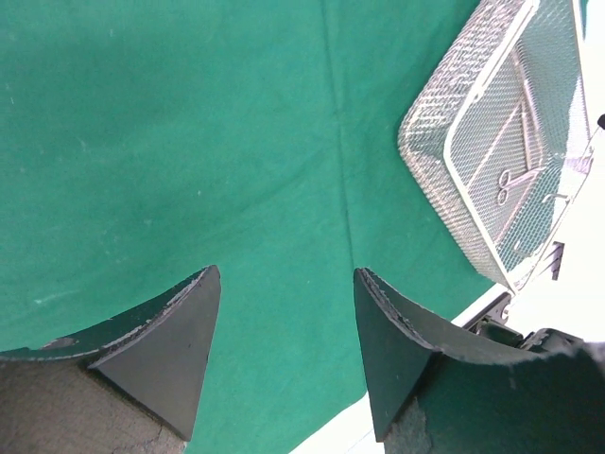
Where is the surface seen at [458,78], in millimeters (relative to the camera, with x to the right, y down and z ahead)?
(148, -143, 347)

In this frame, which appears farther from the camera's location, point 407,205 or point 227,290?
point 407,205

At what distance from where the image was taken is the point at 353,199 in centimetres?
36.8

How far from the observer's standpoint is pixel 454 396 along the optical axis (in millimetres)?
54

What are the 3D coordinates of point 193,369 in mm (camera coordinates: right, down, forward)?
(-33, 42, 113)

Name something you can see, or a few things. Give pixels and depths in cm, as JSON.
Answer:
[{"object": "tray", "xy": [423, 127], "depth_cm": 34.8}]

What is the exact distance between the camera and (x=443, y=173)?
358 mm

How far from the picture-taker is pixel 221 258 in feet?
0.98

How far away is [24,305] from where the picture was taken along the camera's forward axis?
0.23 metres

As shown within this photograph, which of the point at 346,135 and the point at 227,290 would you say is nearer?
the point at 227,290

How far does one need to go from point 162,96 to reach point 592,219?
2.634ft

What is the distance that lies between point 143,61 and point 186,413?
20.9 cm

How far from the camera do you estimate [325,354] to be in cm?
41.1

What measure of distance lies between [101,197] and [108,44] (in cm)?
9.1

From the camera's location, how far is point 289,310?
361 millimetres

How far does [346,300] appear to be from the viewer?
0.41 m

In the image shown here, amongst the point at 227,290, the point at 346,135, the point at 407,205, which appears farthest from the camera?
the point at 407,205

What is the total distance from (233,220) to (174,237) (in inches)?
1.91
